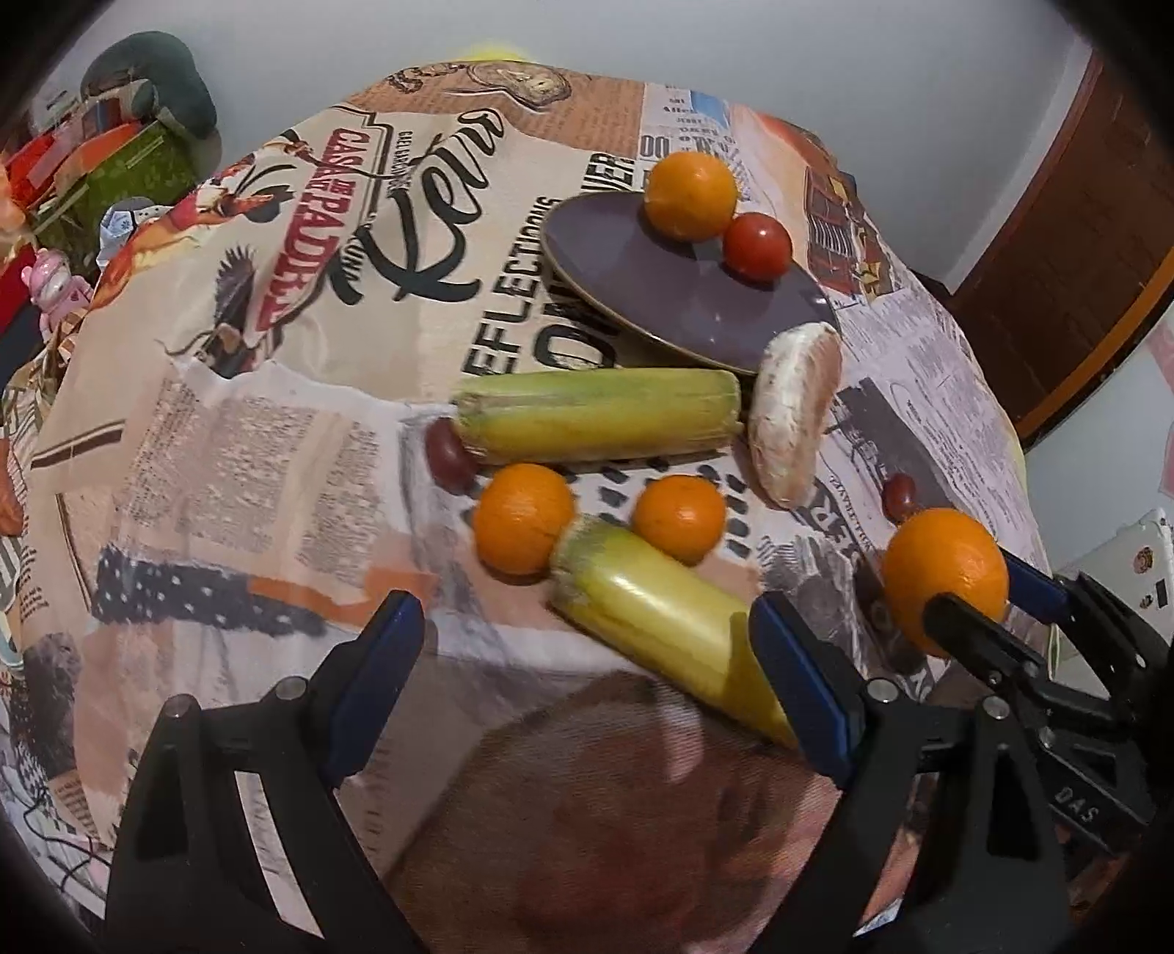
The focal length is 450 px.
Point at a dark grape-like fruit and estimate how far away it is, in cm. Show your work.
Position in the image: (454, 468)
Edge pixels: (428, 425), (467, 492)
Span in the image = √((467 - 428)² + (492 - 425)²) = 78 px
Physical span ≈ 2.9 cm
Distance from the camera = focal length × physical span / span in the image = 450 × 2.9 / 78 = 16.7 cm
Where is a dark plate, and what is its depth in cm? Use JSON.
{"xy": [674, 293], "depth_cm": 24.4}
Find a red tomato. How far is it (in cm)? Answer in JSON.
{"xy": [756, 243], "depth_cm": 25.0}
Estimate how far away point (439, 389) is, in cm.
18.8
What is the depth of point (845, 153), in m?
1.072
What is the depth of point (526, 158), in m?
0.320
